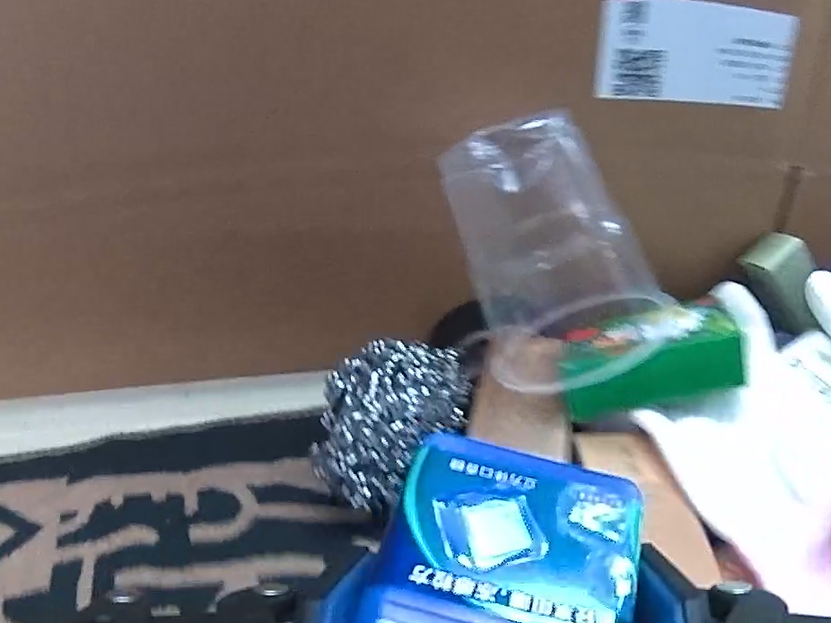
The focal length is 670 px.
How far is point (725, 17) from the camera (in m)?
0.223
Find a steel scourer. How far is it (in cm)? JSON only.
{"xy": [393, 416], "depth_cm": 20.3}
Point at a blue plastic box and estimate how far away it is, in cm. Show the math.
Pixel: (504, 578)
Opposite edges: (369, 570), (632, 621)
Apparent size = sqrt((632 - 369)^2 + (621 - 570)^2) = 268 px
Actual size ≈ 4.9 cm
Distance = focal length * actual size / apparent size = 670 * 4.9 / 268 = 12.3 cm
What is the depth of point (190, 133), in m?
0.211
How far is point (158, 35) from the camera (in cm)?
18.5
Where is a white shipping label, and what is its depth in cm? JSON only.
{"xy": [696, 53], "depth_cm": 23.2}
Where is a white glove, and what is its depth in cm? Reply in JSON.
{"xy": [791, 389], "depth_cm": 21.9}
